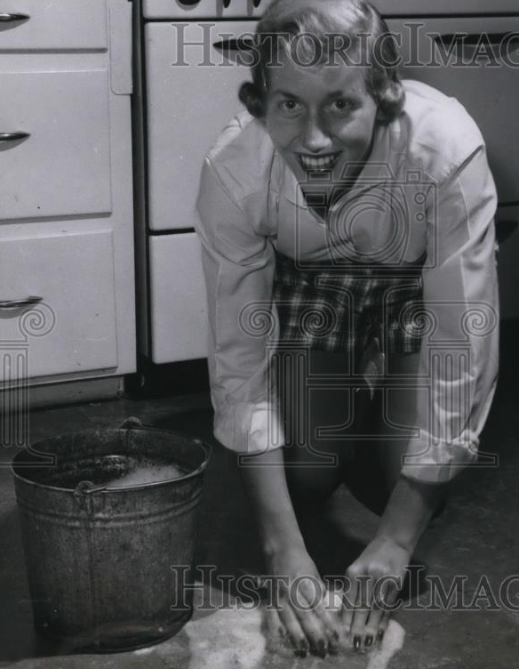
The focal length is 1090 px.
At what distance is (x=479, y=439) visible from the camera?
4.65 ft

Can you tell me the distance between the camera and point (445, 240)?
1.23 m

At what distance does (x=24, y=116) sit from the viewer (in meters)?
1.53

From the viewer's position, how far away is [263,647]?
123cm

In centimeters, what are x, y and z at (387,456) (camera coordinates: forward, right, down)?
(128, 15, 14)

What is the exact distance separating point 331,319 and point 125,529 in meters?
0.38

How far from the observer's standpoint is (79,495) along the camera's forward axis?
1.19m

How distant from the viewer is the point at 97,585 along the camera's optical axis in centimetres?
124

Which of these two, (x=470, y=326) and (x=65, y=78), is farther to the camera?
(x=65, y=78)

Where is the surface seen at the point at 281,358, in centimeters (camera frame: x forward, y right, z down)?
(135, 3, 3)

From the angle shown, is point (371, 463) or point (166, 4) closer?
point (371, 463)

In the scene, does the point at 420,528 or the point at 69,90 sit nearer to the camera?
the point at 420,528

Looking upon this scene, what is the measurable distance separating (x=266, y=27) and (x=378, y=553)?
617 millimetres

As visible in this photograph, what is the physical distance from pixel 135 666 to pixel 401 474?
37cm

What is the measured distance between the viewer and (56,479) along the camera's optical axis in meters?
1.30

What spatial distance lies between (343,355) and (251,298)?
0.58 feet

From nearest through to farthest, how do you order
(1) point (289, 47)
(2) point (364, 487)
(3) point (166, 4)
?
(1) point (289, 47) → (2) point (364, 487) → (3) point (166, 4)

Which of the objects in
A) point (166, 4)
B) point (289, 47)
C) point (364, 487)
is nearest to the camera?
point (289, 47)

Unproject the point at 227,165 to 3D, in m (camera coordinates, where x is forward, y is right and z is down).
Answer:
(1.26, -0.04, -0.20)

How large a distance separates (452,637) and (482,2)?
77 centimetres

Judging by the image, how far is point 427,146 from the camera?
122cm

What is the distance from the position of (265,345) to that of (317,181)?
0.70 feet

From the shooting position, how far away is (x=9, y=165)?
4.96ft
